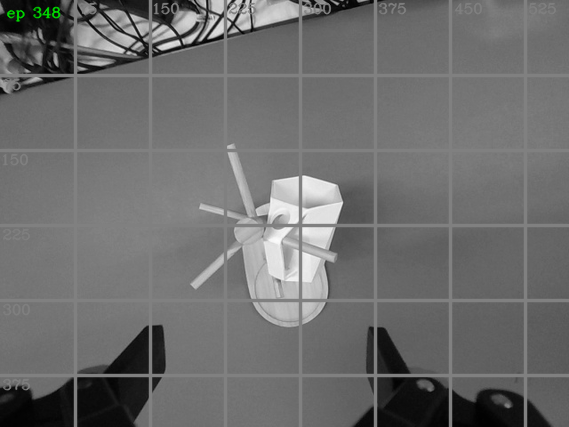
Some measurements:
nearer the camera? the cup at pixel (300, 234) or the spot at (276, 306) The cup at pixel (300, 234).
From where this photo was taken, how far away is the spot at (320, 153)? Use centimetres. 60.0 centimetres.
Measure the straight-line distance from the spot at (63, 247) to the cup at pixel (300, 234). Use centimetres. 50.7 centimetres.
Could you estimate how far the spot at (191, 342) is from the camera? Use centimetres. 62.2 centimetres.
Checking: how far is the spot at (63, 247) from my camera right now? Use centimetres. 63.0 centimetres.
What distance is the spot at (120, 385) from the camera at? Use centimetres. 11.4 centimetres.
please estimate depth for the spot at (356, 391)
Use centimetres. 60.8 centimetres.
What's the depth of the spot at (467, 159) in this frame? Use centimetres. 58.7 centimetres.
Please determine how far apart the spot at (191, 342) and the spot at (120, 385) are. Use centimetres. 54.9 centimetres.
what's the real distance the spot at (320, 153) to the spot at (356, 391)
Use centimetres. 42.6 centimetres.
